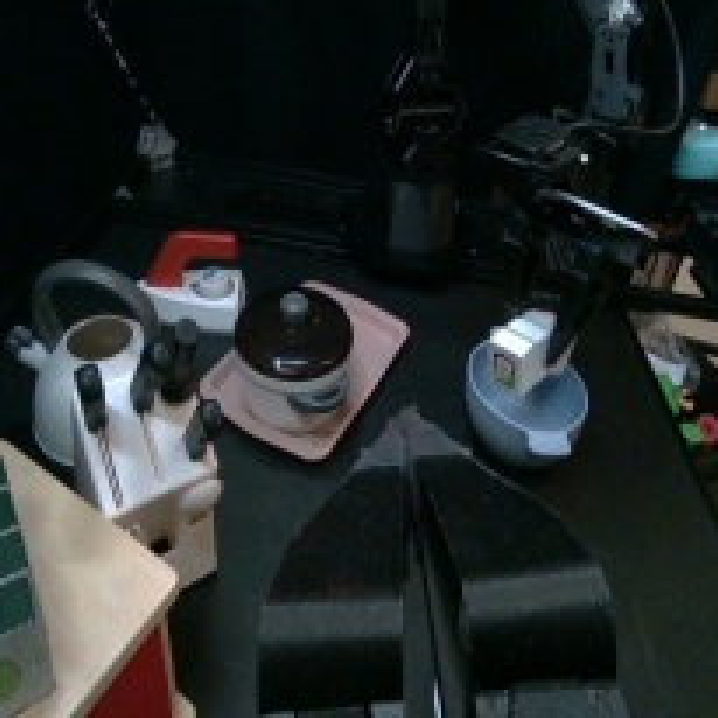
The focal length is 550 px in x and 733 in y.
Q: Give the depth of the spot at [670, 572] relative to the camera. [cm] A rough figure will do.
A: 48 cm
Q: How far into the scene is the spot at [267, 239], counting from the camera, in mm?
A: 808 mm
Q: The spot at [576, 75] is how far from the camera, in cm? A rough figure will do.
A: 82 cm
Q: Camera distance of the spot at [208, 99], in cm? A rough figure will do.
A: 95 cm
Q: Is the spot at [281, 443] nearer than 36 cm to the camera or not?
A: No
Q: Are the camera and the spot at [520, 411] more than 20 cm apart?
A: Yes
